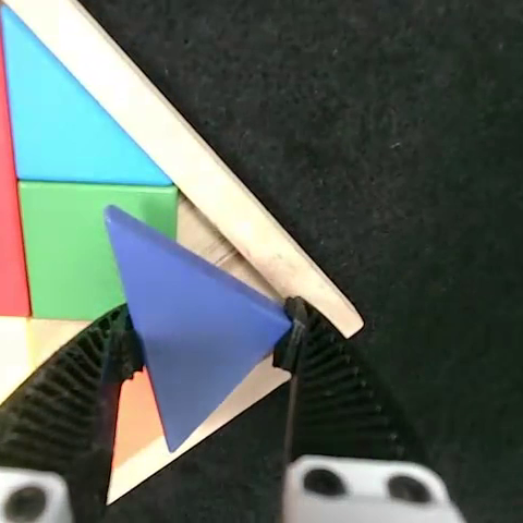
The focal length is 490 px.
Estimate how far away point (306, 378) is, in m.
0.100
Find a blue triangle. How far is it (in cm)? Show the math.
Location: (206, 327)
Edge pixels: (137, 329), (260, 294)
Apparent size = √((260 − 137)² + (329 − 294)²) = 128 px
Real size ≈ 3.0 cm
Distance from the camera = focal length × real size / apparent size = 490 × 3.0 / 128 = 11.5 cm
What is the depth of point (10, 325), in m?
0.130
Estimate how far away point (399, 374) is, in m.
0.146
